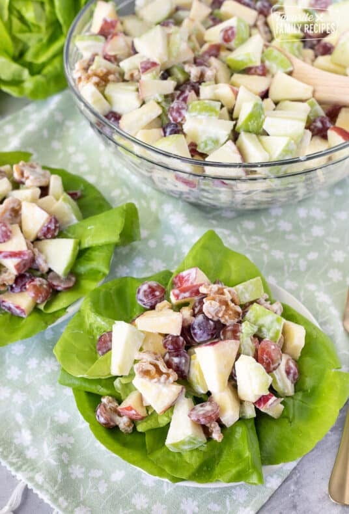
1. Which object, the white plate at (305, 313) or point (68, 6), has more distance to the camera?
point (68, 6)
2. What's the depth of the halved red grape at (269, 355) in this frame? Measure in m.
0.550
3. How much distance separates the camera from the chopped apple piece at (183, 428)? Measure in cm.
53.6
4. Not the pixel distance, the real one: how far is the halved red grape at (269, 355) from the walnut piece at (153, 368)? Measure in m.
0.074
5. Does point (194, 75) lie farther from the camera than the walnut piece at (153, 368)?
Yes
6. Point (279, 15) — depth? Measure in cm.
71.7
